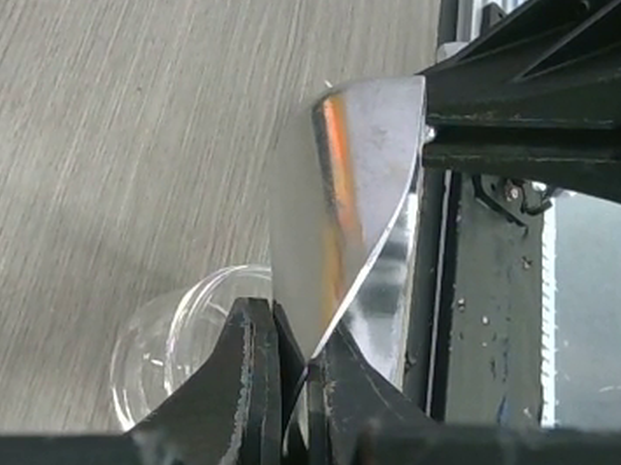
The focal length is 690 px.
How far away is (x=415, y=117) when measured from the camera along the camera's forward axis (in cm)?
16.3

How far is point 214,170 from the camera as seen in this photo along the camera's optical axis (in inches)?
13.80

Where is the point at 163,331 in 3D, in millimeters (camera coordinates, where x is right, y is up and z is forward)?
(-66, -44, 307)

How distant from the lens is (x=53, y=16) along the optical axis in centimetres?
30.8

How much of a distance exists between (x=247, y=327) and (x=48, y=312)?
178 millimetres

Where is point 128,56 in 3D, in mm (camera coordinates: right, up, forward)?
(-88, 85, 331)

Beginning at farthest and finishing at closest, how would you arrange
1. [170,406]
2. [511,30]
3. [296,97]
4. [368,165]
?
[296,97]
[511,30]
[368,165]
[170,406]

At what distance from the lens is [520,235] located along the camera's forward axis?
54.3 centimetres

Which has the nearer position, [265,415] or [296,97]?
[265,415]

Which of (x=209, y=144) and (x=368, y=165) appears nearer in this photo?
(x=368, y=165)

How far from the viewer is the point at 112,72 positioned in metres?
0.323

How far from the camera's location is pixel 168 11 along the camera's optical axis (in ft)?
1.168

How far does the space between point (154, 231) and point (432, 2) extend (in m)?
0.341

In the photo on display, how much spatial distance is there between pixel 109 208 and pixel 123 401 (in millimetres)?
84

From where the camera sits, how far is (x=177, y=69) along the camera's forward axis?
1.149 ft

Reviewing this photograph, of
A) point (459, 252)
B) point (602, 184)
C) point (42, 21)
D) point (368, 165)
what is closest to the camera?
point (368, 165)

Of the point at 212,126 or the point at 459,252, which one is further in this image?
the point at 459,252

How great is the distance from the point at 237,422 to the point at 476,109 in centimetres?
14.0

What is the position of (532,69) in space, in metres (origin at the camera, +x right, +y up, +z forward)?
(0.065, 0.048, 0.201)

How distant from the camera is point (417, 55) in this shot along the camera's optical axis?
0.512 m

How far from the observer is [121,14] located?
1.096 feet

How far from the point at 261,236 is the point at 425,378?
159 millimetres

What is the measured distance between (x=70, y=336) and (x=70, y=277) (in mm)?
25
